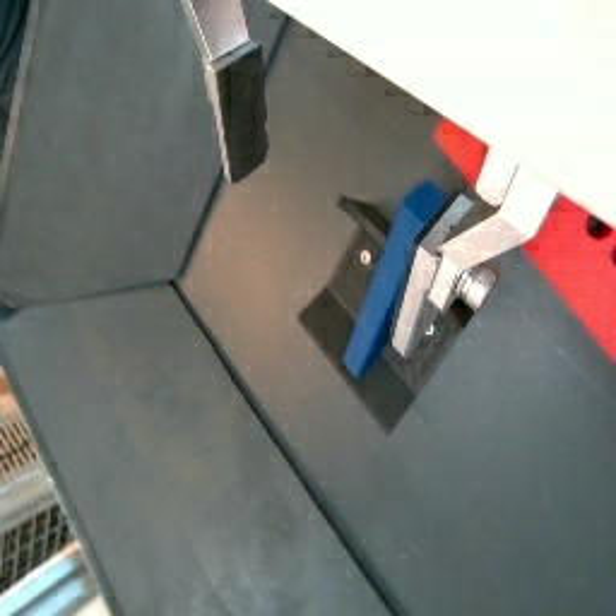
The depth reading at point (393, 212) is 0.352 meters.
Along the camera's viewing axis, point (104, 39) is 0.376 meters out.
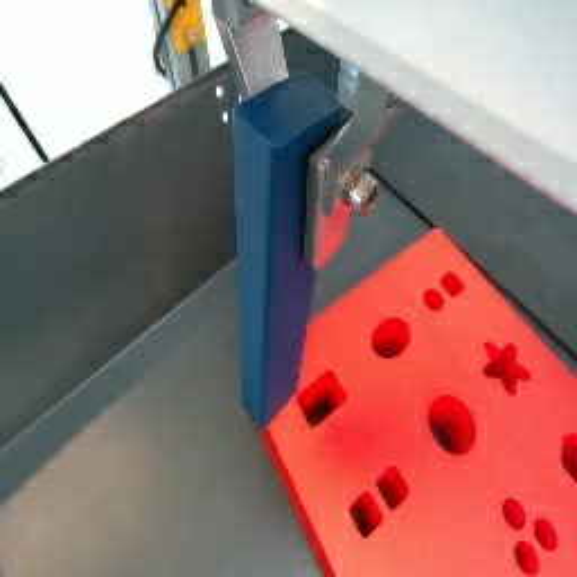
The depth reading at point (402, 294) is 0.325 meters.
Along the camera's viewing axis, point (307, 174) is 0.118 meters out.
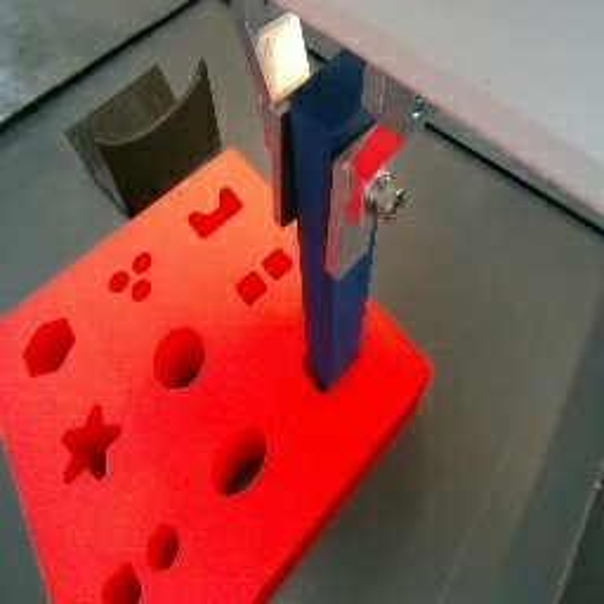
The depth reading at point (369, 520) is 0.247 meters.
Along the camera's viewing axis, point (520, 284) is 0.320 meters out.
